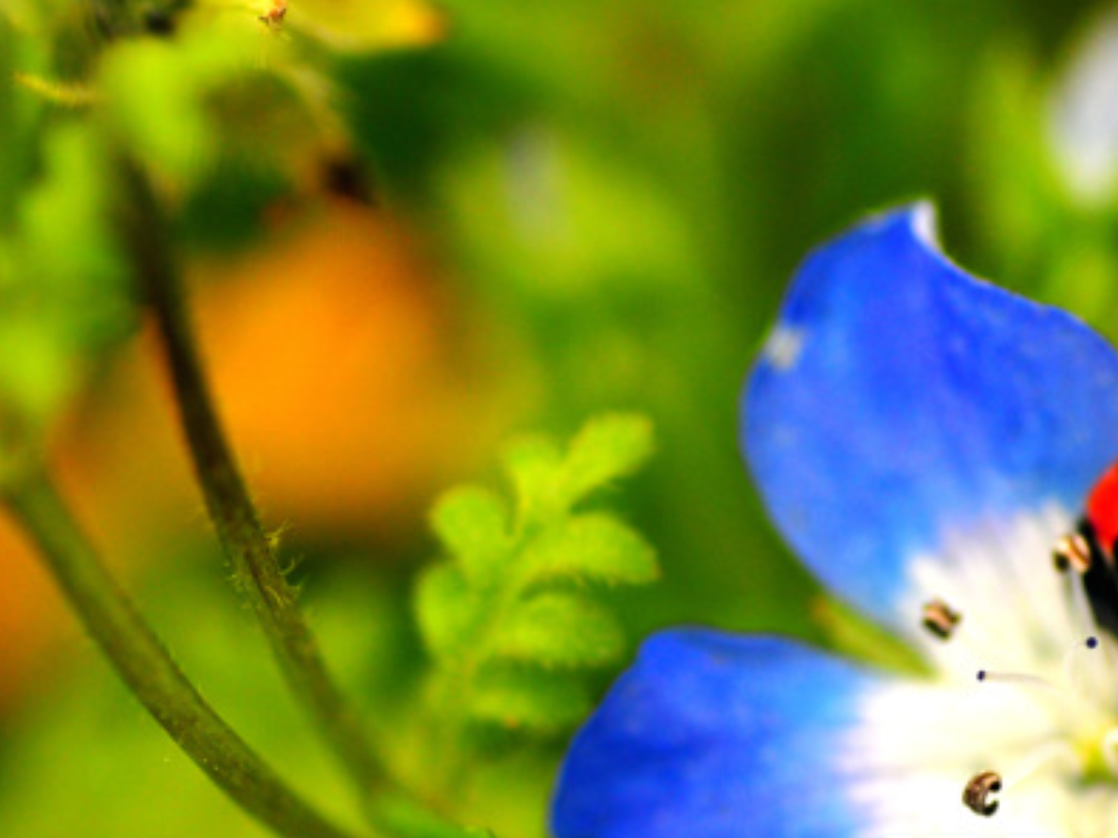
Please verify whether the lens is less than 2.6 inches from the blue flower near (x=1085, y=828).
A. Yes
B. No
B
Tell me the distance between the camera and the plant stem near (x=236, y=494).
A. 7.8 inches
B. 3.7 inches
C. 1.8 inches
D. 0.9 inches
B
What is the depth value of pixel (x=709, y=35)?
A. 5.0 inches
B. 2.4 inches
A
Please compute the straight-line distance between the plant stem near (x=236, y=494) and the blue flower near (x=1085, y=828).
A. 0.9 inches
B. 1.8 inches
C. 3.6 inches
A
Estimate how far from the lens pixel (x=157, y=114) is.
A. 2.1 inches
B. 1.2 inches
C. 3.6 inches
C
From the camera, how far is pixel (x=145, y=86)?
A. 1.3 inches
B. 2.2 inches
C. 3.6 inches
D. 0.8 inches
C
